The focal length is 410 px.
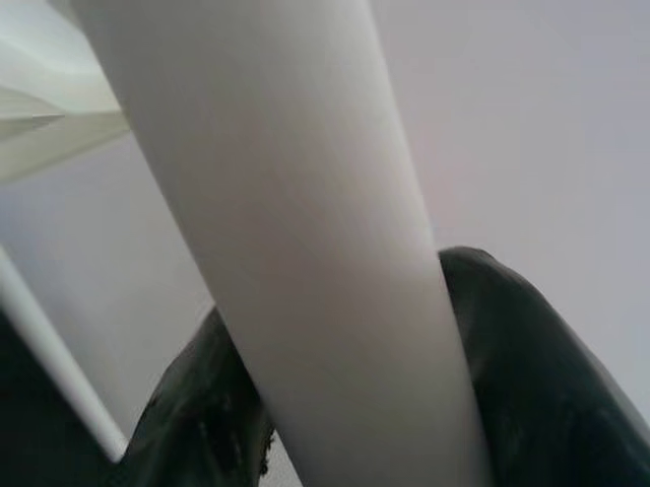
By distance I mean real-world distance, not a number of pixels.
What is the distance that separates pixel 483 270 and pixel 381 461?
0.034 m

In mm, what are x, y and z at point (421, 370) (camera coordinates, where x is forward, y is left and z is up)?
(61, -14, -20)

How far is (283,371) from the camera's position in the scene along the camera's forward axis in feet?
0.202

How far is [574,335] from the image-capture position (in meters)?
0.061

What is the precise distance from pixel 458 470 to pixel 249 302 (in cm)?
4.1

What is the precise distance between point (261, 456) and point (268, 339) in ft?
0.074

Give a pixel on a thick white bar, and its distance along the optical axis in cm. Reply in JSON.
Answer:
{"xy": [306, 233], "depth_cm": 5.6}

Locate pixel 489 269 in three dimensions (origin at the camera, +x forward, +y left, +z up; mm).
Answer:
(69, -28, -5)

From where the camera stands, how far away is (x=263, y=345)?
0.201 feet

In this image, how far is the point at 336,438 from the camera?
0.206ft

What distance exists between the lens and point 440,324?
6.3cm

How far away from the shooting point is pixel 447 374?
62 millimetres

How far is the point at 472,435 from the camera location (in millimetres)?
63

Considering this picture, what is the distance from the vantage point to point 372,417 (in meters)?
0.061
